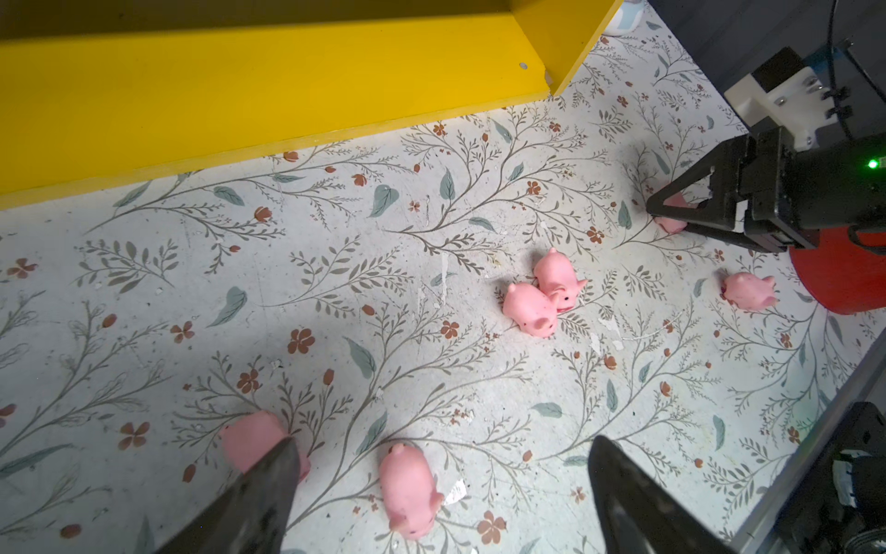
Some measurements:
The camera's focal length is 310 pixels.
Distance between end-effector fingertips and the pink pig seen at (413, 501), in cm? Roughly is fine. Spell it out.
Ten centimetres.

